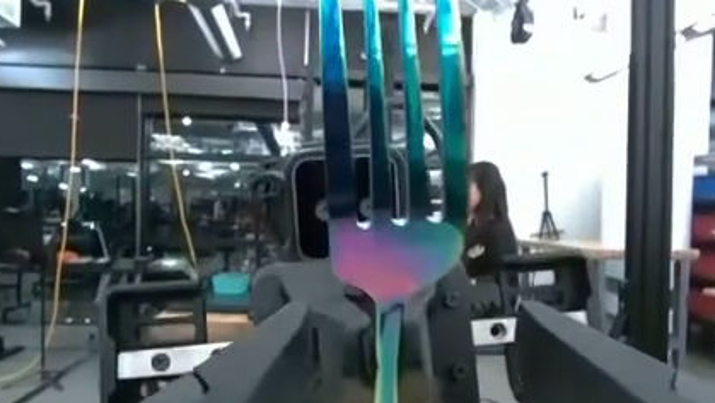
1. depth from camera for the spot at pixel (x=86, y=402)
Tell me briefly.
Somewhere near 3.18 m.
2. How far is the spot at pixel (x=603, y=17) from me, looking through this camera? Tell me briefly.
About 4.51 m from the camera.
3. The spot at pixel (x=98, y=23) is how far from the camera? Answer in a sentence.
Its depth is about 4.53 m.
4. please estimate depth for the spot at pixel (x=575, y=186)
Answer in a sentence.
It's roughly 4.48 m from the lens.
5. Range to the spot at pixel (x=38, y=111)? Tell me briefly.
4.46 m or so.
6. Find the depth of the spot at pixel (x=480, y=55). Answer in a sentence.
The depth is 4.85 m.
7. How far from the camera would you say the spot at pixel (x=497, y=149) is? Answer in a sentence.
I'd estimate 4.80 m.
